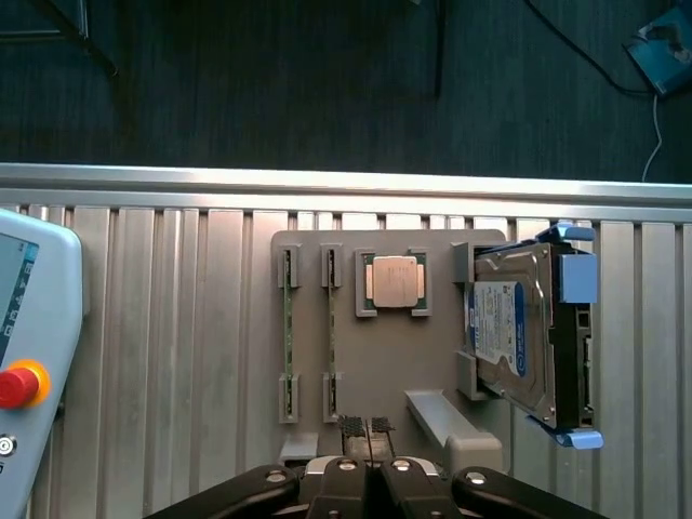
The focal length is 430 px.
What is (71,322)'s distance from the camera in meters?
0.333

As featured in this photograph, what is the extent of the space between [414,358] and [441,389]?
3.6 cm

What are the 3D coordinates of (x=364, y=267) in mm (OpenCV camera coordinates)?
(17, 3, 365)

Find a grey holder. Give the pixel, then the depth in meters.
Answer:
(439, 415), 0.309 meters

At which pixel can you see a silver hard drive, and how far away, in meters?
(519, 335), 0.265 meters

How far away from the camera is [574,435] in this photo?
0.721 feet

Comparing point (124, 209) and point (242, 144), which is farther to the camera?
point (242, 144)

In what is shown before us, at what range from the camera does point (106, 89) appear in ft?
3.975

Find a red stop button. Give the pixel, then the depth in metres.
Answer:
(20, 385), 0.311 metres

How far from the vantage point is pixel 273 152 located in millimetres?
1222

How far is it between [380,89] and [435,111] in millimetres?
177

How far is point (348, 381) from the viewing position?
0.370 meters

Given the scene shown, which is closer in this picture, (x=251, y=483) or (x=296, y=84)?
(x=251, y=483)

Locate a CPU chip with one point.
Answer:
[393,283]

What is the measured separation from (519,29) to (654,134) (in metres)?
0.527

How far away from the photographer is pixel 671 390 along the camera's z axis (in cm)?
39.0

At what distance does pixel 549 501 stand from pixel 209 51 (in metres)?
1.401

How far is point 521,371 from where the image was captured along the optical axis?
0.263 metres

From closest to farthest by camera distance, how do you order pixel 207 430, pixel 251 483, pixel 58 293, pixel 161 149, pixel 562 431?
pixel 251 483 < pixel 562 431 < pixel 58 293 < pixel 207 430 < pixel 161 149

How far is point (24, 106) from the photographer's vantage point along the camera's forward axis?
119.5cm

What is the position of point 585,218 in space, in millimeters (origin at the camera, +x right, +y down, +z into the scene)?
(223, -42, 393)
